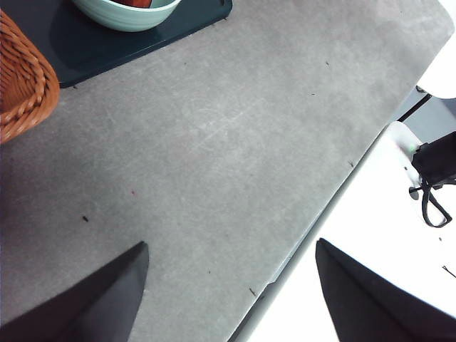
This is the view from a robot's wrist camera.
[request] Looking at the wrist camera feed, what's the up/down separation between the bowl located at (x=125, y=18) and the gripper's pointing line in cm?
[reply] up 10 centimetres
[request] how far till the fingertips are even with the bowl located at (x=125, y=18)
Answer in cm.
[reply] 21 centimetres
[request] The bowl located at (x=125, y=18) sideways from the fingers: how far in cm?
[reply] left 10 centimetres
